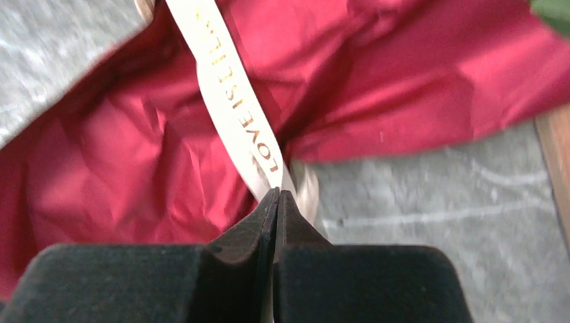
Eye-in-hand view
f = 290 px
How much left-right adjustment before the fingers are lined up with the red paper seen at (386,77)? Approximately 6.3 cm right.
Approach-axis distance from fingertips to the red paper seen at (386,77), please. About 6.8 cm along the axis.
